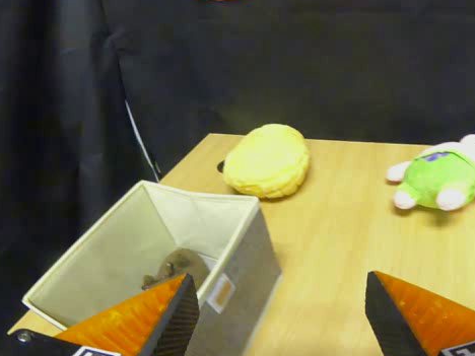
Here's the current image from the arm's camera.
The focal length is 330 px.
Prompt: Which direction, right or left, would a robot push the yellow lemon-shaped toy to get it to the grey fabric storage box at (x=164, y=218)?
Response: Left.

Prompt: Is the yellow lemon-shaped toy narrow enough for a 20 cm grip?
Response: Yes.

